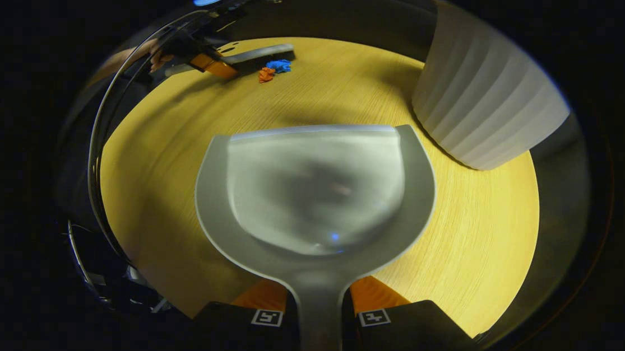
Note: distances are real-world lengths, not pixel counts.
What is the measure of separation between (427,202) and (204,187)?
0.19 metres

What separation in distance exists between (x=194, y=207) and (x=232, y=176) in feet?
0.21

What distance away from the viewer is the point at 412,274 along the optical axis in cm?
12.2

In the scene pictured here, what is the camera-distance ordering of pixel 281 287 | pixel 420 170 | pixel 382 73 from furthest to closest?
pixel 382 73 > pixel 420 170 > pixel 281 287

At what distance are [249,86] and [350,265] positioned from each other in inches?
12.15

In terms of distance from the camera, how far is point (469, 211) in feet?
0.46

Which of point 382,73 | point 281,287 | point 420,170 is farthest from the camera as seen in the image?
point 382,73

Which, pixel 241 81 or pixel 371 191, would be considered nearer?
pixel 371 191

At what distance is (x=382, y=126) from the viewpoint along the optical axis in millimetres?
167

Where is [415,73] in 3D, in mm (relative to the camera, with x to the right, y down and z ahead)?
(204, -242, 262)

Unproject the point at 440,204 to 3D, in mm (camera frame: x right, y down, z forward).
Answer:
(134, 32, 149)

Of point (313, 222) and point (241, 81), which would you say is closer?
point (313, 222)

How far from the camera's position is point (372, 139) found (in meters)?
0.17

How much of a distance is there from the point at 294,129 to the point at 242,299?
167 mm

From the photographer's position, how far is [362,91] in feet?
0.75

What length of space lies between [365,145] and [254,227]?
13.5 cm

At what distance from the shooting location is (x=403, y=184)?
0.15 metres

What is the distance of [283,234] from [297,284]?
5.5 cm

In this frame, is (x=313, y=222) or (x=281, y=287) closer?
(x=281, y=287)

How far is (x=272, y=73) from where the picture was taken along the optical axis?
24.6cm

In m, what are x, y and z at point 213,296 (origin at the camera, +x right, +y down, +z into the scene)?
(-0.106, 0.138, 0.122)

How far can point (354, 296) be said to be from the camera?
0.08 m

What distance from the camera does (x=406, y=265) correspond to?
12.7 centimetres
